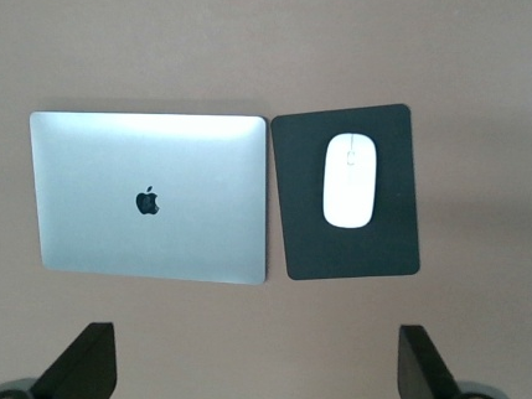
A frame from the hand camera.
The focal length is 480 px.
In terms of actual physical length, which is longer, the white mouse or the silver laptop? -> the silver laptop
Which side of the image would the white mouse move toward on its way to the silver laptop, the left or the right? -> left
